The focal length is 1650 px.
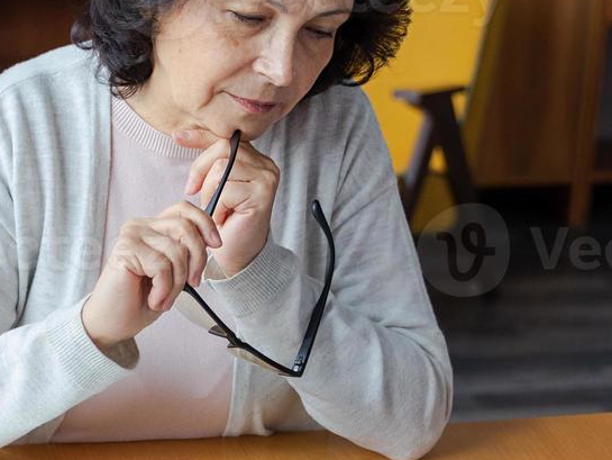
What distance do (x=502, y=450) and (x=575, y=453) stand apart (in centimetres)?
7

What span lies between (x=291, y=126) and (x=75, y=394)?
16.0 inches

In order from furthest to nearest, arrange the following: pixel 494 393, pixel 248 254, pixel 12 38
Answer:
pixel 12 38 → pixel 494 393 → pixel 248 254

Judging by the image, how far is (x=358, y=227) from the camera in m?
1.66

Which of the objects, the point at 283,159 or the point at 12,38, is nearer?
the point at 283,159

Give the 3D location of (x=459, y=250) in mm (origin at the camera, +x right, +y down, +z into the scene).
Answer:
(394, 52, 4249)

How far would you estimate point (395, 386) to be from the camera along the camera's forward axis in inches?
59.8

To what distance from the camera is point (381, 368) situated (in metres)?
1.51

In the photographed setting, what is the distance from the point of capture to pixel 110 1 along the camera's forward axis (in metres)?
1.55

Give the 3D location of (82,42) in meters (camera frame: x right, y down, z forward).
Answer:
(-0.22, -0.19, 1.64)

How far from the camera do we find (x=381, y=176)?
66.3 inches

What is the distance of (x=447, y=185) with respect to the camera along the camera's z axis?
3735 millimetres

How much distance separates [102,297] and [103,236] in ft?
0.83

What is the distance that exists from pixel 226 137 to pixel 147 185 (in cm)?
13

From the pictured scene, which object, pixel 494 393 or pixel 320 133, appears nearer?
pixel 320 133

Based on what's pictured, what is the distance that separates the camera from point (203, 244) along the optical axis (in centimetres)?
135

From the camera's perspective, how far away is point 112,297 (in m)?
1.35

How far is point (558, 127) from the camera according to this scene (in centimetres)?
451

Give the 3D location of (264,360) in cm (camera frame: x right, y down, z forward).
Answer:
(-4, 11, 144)

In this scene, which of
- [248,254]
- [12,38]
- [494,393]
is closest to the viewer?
[248,254]

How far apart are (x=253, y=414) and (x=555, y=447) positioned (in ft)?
0.95

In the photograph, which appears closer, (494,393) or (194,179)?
(194,179)

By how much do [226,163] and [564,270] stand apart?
9.33 feet
